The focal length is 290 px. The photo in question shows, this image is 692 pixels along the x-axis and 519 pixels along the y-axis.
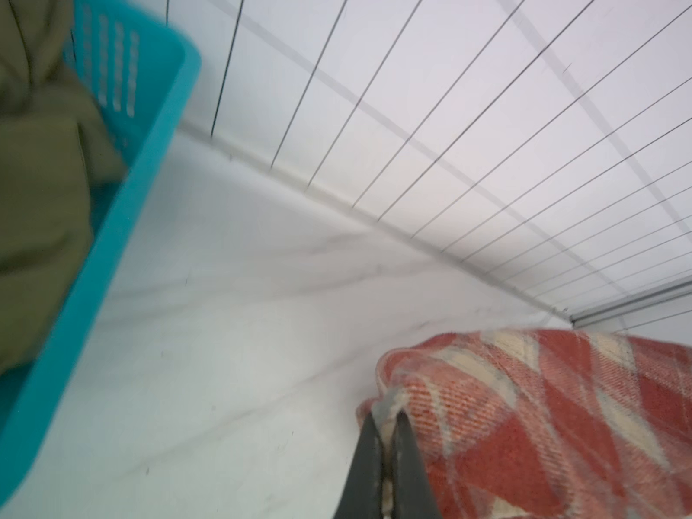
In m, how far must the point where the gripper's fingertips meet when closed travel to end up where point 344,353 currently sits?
0.256

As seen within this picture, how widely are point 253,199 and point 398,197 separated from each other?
8.52 inches

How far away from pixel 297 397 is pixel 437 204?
335mm

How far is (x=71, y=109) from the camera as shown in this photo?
235 mm

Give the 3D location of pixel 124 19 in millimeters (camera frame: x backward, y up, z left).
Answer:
(-269, 189, 184)

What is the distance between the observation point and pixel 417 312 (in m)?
0.432

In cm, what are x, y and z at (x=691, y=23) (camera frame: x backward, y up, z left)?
(-24.1, 21.3, -33.0)

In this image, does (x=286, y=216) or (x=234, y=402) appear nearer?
(x=234, y=402)

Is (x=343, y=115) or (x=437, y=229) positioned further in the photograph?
(x=437, y=229)

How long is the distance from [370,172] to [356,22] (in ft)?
0.573

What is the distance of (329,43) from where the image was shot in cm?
30.2

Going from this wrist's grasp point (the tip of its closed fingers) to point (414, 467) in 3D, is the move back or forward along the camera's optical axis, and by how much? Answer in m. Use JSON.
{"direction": "back", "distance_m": 0.026}

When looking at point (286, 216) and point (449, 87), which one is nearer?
point (449, 87)

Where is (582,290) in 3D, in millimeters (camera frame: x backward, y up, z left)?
(-636, -70, -567)

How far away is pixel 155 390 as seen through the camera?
251 millimetres

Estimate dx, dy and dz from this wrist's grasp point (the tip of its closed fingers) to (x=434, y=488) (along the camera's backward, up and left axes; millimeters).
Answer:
(-18, -35, -25)

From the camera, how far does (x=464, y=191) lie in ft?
1.432

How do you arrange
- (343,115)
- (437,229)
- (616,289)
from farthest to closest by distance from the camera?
(616,289), (437,229), (343,115)

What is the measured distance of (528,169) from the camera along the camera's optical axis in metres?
0.393

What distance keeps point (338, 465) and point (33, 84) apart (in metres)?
0.380

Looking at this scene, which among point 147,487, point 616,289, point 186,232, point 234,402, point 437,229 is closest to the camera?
point 147,487

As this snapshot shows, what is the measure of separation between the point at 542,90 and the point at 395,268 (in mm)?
278

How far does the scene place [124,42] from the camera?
28.1cm

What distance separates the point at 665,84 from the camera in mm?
283

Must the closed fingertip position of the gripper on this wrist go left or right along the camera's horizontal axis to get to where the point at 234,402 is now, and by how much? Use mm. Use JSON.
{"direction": "left", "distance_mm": 109}

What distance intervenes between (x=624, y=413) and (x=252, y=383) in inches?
12.18

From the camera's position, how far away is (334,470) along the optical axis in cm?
28.8
